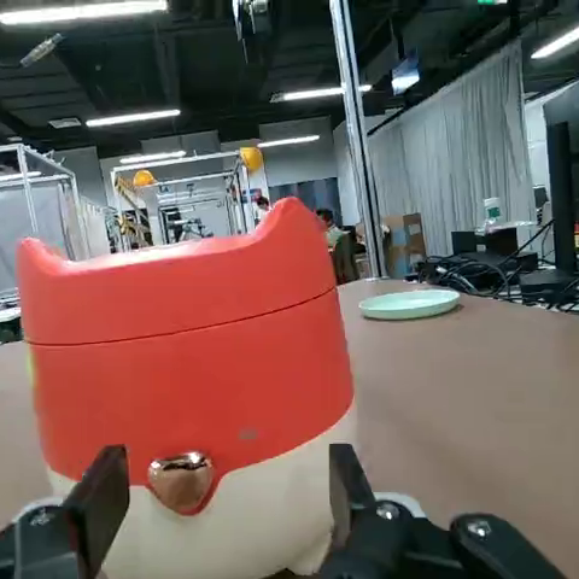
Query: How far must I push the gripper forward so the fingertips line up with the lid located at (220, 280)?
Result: 3.9 centimeters.
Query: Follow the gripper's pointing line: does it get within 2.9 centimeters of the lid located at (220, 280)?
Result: No.
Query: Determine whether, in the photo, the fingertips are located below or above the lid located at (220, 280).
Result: Below.
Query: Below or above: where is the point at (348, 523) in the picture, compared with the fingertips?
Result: Below.
